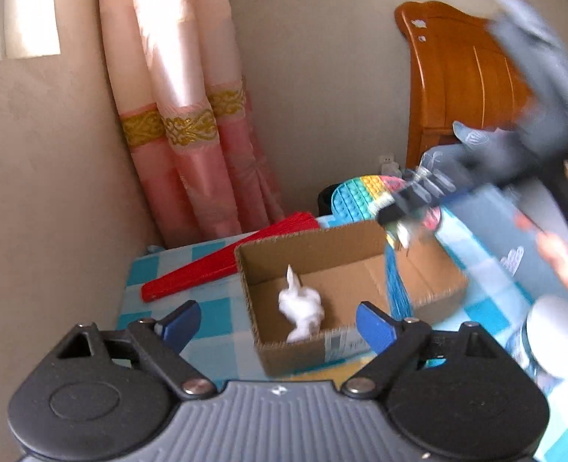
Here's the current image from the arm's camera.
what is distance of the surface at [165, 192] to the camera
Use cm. ~51.4 cm
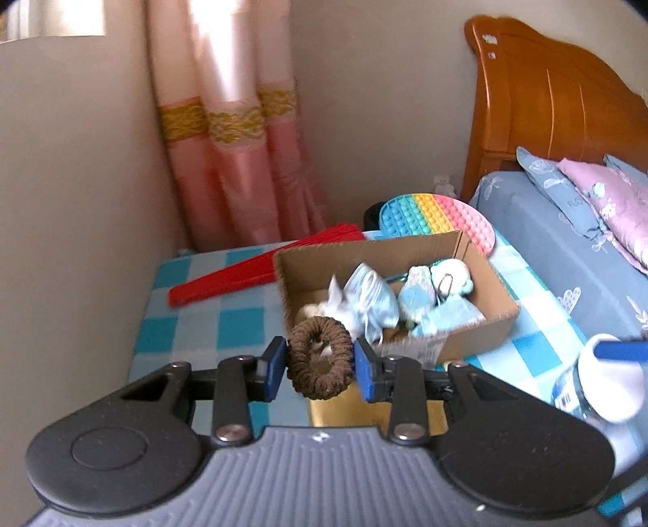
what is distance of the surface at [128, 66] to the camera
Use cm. ~29.3 cm
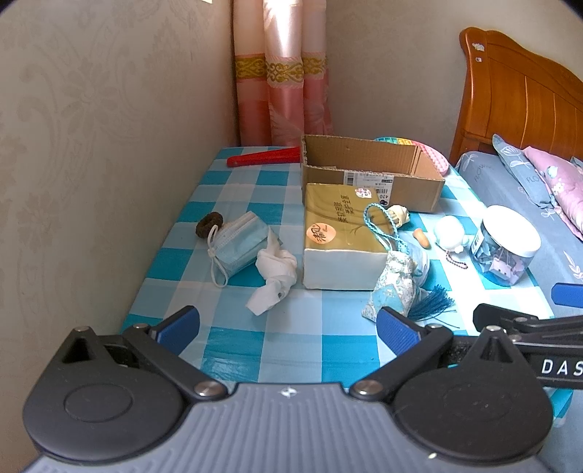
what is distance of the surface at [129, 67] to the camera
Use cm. ~22.0 cm
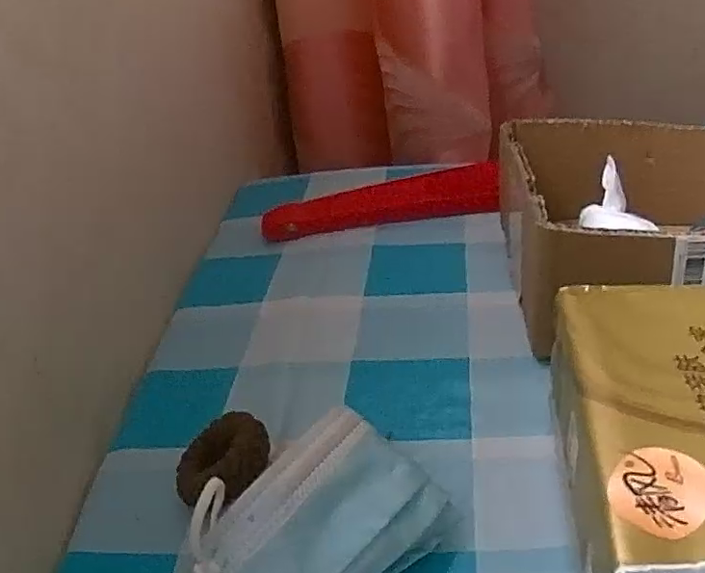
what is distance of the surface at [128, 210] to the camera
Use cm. ~36.0 cm
